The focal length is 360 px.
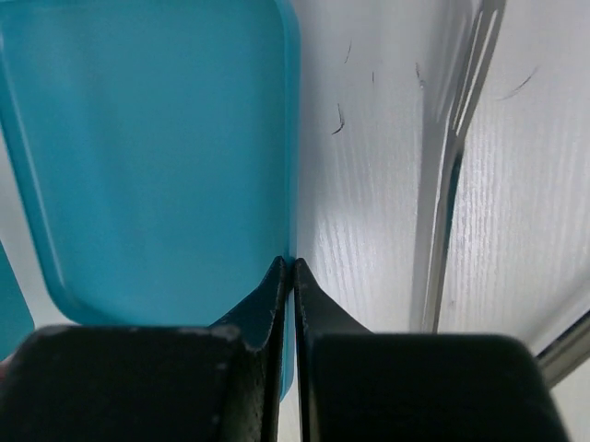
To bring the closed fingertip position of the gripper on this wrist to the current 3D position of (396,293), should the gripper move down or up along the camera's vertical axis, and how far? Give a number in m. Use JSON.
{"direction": "down", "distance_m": 0.024}

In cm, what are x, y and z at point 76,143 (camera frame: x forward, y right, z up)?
(20.1, -12.4, 4.4)

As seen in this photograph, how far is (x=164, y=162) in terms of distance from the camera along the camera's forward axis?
0.191 meters

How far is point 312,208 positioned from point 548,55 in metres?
0.127

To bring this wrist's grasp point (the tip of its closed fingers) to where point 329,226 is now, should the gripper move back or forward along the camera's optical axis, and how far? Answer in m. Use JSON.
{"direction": "forward", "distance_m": 0.050}

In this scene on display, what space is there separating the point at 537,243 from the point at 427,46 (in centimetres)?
11.3

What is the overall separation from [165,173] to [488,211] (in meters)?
0.169

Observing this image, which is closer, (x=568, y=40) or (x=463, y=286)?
(x=568, y=40)

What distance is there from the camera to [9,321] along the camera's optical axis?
0.835 ft

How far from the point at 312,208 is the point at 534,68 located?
12.0 centimetres

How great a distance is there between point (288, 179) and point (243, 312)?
103mm

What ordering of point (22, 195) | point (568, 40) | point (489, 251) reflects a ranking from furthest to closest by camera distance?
point (22, 195) > point (489, 251) > point (568, 40)

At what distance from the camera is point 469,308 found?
0.202 metres

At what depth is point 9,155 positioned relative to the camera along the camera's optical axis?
211 millimetres

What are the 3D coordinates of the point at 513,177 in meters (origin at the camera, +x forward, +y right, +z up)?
(0.174, 0.105, 0.021)

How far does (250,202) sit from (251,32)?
8.0cm

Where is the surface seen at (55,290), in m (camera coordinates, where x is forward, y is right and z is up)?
(0.241, -0.162, -0.047)

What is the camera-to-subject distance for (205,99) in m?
0.175

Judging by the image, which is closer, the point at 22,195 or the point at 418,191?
the point at 418,191

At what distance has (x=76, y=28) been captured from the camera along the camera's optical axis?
0.178 metres

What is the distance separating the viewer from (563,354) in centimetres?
19.6

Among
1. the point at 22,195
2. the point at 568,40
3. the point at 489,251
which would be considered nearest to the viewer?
the point at 568,40

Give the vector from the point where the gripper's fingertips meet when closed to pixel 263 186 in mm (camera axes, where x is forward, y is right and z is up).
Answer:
(35, -14, 35)

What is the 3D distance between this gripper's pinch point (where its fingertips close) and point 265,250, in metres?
0.050

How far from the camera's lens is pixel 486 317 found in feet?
0.663

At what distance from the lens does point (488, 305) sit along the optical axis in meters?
0.199

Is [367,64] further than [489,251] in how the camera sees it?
No
